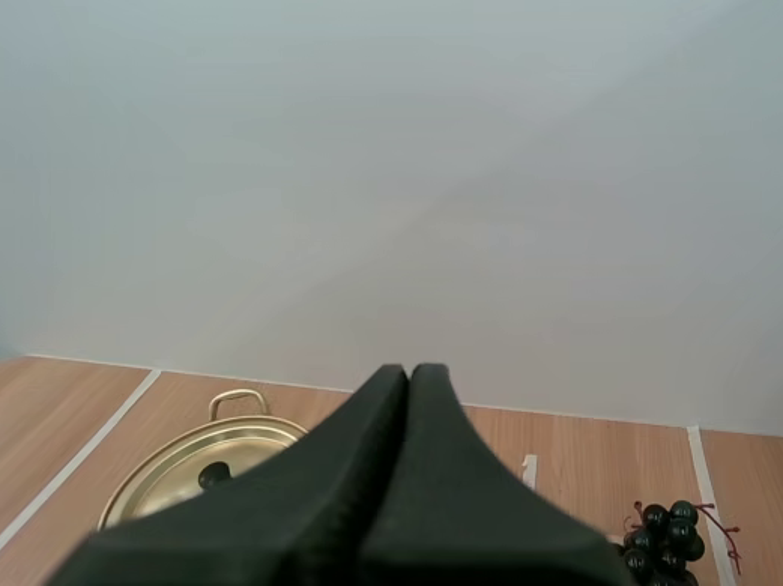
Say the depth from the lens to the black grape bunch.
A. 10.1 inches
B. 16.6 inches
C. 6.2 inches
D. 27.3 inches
B
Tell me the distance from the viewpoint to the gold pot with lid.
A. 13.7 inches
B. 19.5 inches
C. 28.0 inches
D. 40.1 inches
B
